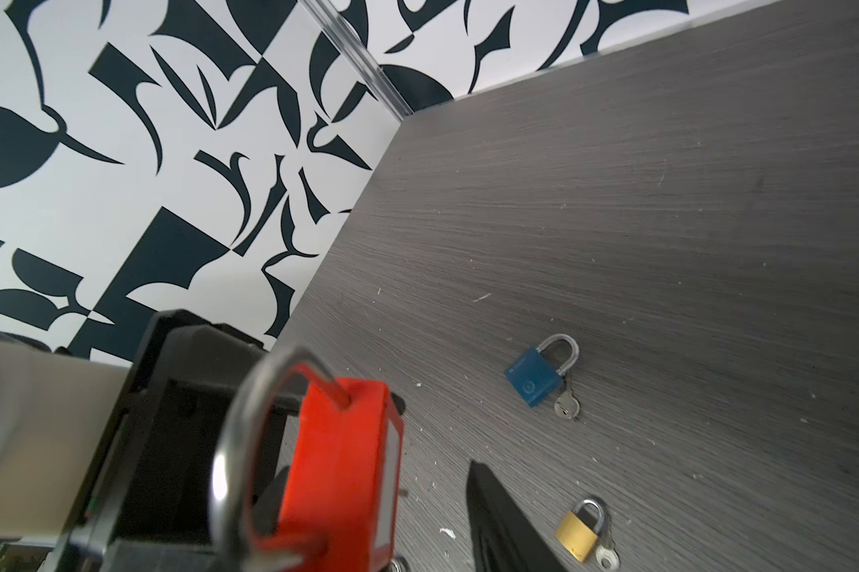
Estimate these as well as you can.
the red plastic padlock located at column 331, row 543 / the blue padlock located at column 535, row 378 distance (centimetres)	25.7
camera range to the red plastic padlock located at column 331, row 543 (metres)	0.068
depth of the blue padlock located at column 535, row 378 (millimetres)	284
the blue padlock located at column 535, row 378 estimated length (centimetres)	6.2
